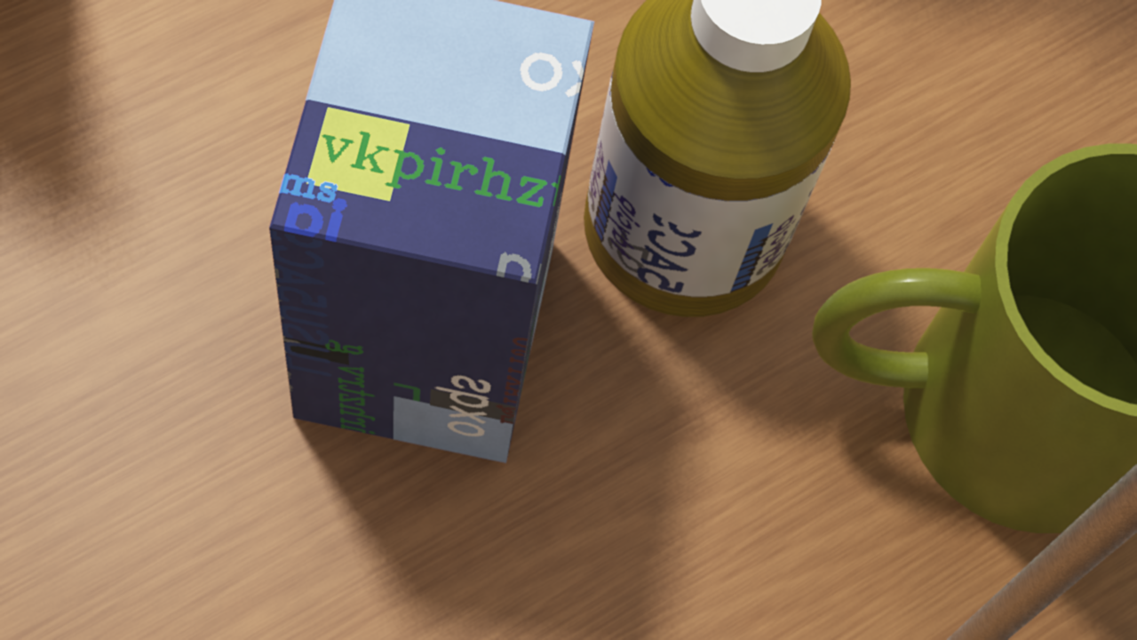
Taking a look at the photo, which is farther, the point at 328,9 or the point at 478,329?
the point at 328,9

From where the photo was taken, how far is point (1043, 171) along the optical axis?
0.486 meters

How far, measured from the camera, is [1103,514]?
0.381m

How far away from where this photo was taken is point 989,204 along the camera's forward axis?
58.7 centimetres

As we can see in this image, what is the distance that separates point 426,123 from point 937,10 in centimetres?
23.7

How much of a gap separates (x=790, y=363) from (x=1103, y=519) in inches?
7.25

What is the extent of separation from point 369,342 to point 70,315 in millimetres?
116

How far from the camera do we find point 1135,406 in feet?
1.513

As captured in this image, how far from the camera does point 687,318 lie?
562mm

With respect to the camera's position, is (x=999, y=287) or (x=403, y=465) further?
(x=403, y=465)

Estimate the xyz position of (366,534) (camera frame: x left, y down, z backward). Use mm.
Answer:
(56, 60, -527)

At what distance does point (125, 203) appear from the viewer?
561mm

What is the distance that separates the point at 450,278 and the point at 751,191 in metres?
0.096

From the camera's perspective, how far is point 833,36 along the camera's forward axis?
19.61 inches

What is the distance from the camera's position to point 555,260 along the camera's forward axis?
56.6 cm

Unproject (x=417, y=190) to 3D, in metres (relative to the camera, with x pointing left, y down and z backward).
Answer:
(0.035, -0.030, -0.434)

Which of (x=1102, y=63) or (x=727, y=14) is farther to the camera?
(x=1102, y=63)
